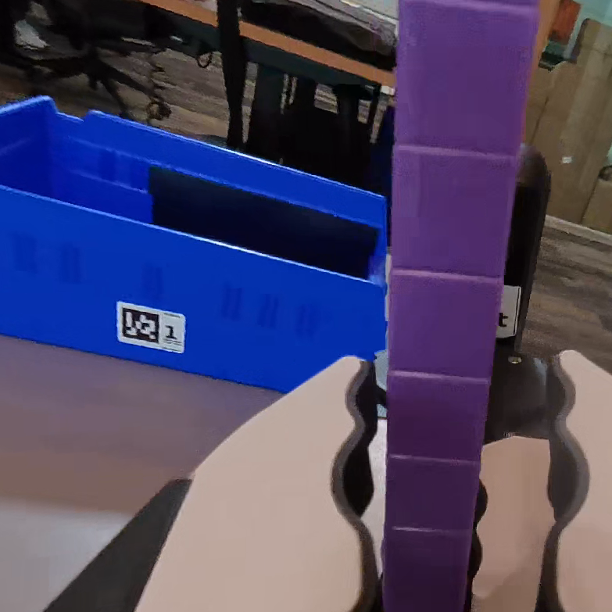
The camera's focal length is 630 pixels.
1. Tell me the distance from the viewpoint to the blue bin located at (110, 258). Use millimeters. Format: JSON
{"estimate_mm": 426}
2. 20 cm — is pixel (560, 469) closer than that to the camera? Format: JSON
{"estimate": true}
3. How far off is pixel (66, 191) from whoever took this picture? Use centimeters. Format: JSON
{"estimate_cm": 62.3}
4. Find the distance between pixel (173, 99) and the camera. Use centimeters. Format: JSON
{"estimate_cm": 445.9}
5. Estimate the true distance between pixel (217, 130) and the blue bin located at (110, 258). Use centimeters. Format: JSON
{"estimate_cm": 380.0}
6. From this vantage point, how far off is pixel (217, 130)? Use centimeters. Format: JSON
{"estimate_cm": 410.2}
